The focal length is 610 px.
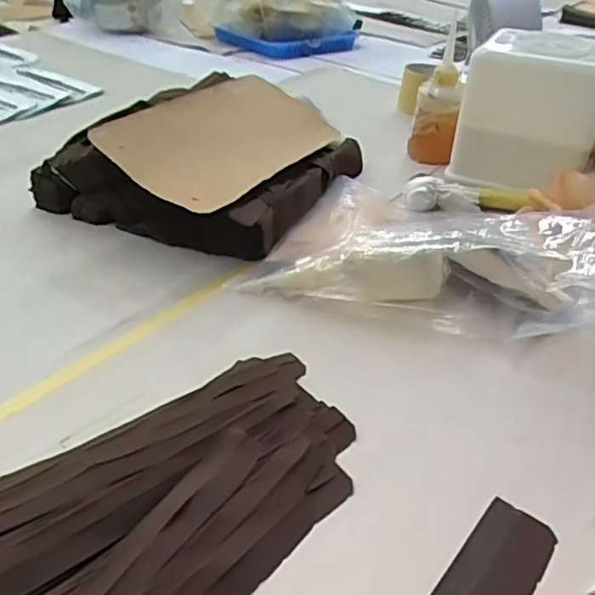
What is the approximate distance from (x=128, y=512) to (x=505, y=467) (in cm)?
23.4

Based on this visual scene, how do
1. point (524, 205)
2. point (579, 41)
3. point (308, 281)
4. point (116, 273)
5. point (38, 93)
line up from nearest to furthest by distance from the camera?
1. point (308, 281)
2. point (116, 273)
3. point (524, 205)
4. point (38, 93)
5. point (579, 41)

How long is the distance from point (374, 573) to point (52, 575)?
6.65 inches

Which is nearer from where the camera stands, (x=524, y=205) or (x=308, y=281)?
(x=308, y=281)

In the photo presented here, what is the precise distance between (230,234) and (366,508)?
303mm

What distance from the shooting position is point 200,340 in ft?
1.584

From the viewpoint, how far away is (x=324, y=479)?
0.374 metres

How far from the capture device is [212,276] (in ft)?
1.880

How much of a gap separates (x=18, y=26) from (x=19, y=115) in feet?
2.477

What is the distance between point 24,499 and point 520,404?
335mm

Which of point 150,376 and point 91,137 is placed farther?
point 91,137

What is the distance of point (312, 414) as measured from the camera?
414mm

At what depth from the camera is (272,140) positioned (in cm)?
67.9

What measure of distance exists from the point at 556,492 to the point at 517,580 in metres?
0.070

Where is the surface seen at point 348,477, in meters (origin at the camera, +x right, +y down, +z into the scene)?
(0.032, 0.113, 0.380)

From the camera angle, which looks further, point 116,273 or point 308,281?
point 116,273

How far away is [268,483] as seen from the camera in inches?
14.26

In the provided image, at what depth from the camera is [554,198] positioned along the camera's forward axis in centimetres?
65.4

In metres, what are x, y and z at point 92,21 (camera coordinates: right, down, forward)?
(-0.466, -0.626, 1.378)

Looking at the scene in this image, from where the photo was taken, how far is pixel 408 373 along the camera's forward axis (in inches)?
18.27

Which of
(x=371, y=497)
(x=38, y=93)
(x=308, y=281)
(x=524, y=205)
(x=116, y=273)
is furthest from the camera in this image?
(x=38, y=93)

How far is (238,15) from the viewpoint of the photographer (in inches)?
52.13

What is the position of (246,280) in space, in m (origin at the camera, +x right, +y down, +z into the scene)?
(-0.046, -0.016, 0.552)
